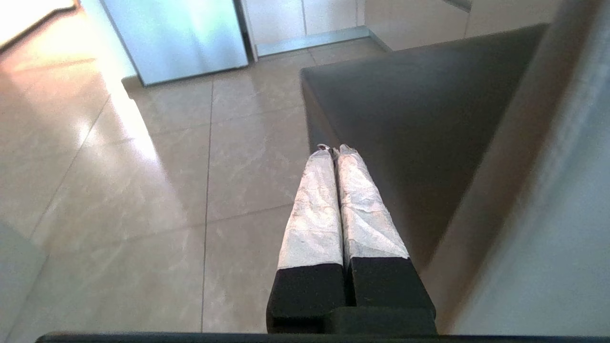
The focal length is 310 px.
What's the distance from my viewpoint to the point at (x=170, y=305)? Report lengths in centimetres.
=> 82.7
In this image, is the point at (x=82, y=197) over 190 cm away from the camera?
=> No
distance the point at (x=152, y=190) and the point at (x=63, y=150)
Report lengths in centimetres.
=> 59.3
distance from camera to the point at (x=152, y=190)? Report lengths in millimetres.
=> 1159
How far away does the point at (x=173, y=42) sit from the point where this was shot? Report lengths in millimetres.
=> 1674
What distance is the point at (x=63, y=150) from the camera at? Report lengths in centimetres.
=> 138.8
